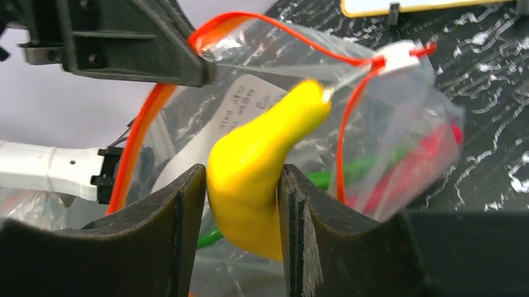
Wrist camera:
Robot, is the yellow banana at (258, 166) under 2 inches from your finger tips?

yes

